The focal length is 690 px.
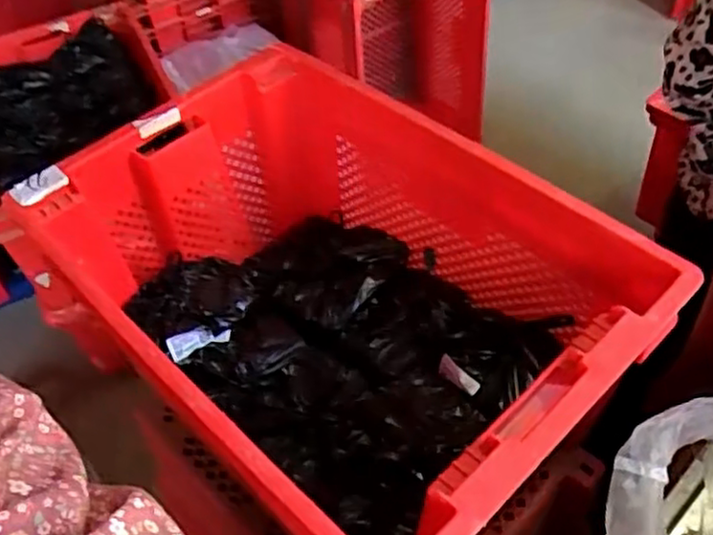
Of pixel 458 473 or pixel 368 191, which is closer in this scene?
pixel 458 473

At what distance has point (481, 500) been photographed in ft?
1.693

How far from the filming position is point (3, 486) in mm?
335

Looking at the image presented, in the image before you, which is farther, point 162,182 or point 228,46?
point 228,46

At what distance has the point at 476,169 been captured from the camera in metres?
0.790

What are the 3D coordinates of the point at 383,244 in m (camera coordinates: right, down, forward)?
(0.037, -0.032, 0.971)

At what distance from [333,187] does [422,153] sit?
0.621 feet

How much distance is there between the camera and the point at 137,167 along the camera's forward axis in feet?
2.771

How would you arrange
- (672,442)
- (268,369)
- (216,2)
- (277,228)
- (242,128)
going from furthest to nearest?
(216,2) → (277,228) → (242,128) → (268,369) → (672,442)

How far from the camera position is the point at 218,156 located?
0.891 meters

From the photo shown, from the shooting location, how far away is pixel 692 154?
2.660 ft

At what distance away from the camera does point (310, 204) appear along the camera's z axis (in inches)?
41.14

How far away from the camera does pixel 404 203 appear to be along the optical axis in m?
0.933

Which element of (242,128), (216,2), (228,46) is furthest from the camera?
(216,2)

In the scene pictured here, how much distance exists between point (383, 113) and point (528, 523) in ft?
1.738

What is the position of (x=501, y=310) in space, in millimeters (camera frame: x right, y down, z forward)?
(185, 56, 886)

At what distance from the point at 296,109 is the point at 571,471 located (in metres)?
0.589

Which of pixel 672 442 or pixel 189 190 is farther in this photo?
pixel 189 190

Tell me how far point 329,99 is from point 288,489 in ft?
1.762

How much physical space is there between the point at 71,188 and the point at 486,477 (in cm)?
54.7

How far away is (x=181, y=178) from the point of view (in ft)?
2.849

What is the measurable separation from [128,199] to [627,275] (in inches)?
23.27

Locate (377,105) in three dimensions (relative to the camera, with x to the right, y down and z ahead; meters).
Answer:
(0.025, -0.197, 0.852)
